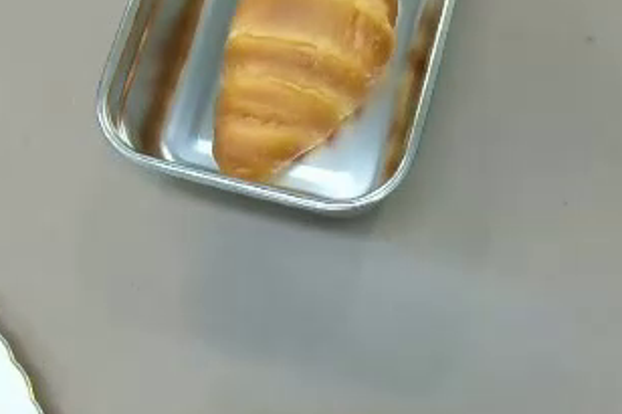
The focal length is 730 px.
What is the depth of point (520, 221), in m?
0.316
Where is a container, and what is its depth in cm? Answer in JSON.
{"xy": [154, 51], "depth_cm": 30.7}
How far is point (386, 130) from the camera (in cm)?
32.0
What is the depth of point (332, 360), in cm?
31.5
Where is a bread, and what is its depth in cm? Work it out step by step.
Pixel: (305, 37)
Edge pixels: (233, 19), (389, 62)
Apparent span = sqrt((389 - 233)**2 + (62 - 19)**2) = 162 px
Actual span ~ 7.0 cm
Depth = focal length * actual span / apparent span = 730 * 7.0 / 162 = 31.5 cm
